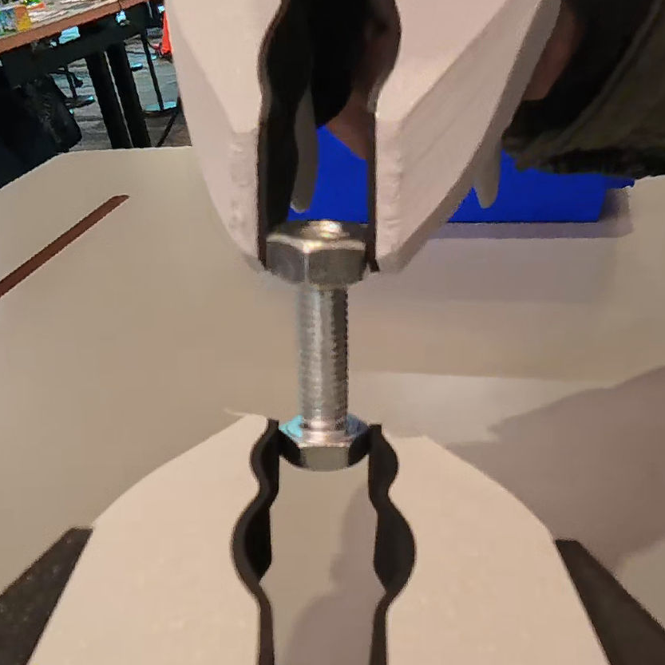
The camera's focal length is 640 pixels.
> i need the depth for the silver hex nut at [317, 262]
approx. 0.110 m
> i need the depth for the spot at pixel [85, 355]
approx. 0.416 m
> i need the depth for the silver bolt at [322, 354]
approx. 0.122 m
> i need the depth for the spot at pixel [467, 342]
approx. 0.381 m
